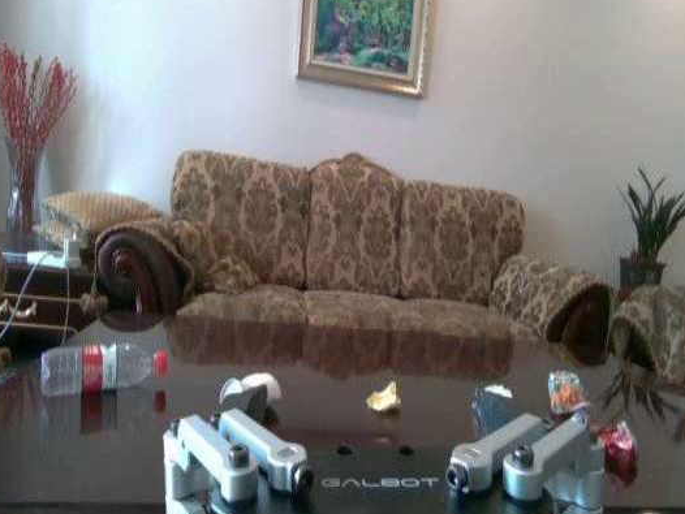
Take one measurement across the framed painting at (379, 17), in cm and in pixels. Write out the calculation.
Physical span ≈ 78.7 cm
Endpoints: (303, 13), (429, 21)
Apparent span = √((429 − 303)² + (21 − 13)²) = 126 px
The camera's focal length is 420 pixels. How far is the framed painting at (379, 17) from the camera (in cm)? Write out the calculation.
Depth = focal length × physical span / apparent span = 420 × 78.7 / 126 = 262.3 cm
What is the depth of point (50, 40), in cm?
240.2
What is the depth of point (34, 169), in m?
2.280
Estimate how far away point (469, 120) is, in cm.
275.5
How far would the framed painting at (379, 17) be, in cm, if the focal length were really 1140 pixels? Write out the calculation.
Depth = focal length × physical span / apparent span = 1140 × 78.7 / 126 = 712.0 cm
